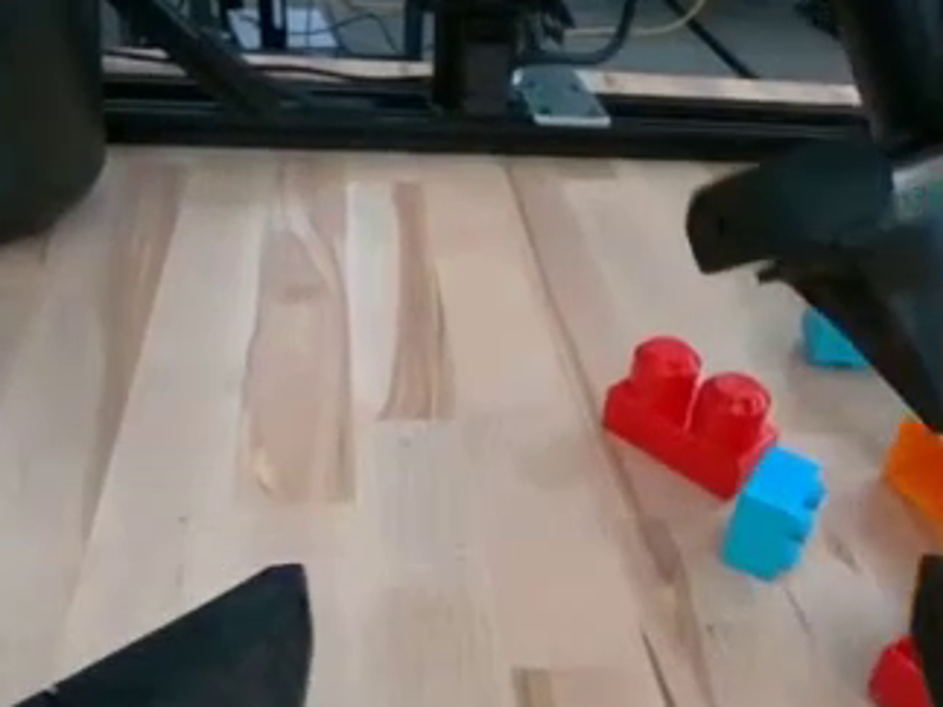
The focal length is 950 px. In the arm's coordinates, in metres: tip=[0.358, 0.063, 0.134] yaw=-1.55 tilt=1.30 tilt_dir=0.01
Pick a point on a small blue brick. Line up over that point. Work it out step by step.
Small blue brick: at (778, 503)
Where the gripper would land: below the image
Offset right in the image ~ 0.072 m
Offset up in the image ~ 0.168 m
Image right, in the arm's axes = (cos(yaw), sin(yaw)) = (cos(-1.55), sin(-1.55)) = (0.021, -1.000)
Image up, in the arm's axes = (-sin(yaw), cos(yaw)) = (1.000, 0.021)
Move = offset right * image right + offset up * image up = 0.072 * (0.021, -1.000) + 0.168 * (1.000, 0.021) = (0.170, -0.068) m
Target = tip + move = (0.358, 0.063) + (0.170, -0.068) = (0.528, -0.005) m
Length of the move = sqrt(0.170**2 + (-0.068)**2) = 0.183 m
Lined up before the move (within 0.02 m)? 0.183 >= 0.02, so no
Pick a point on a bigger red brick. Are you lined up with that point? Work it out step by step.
Bigger red brick: at (681, 413)
Where the gripper would land: below the image
Offset right in the image ~ 0.048 m
Offset up in the image ~ 0.232 m
Image right, in the arm's axes = (cos(yaw), sin(yaw)) = (cos(-1.55), sin(-1.55)) = (0.021, -1.000)
Image up, in the arm's axes = (-sin(yaw), cos(yaw)) = (1.000, 0.021)
Move = offset right * image right + offset up * image up = 0.048 * (0.021, -1.000) + 0.232 * (1.000, 0.021) = (0.233, -0.043) m
Target = tip + move = (0.358, 0.063) + (0.233, -0.043) = (0.591, 0.020) m
Length of the move = sqrt(0.233**2 + (-0.043)**2) = 0.237 m
Lined up (within 0.02 m)? 0.237 >= 0.02, so no
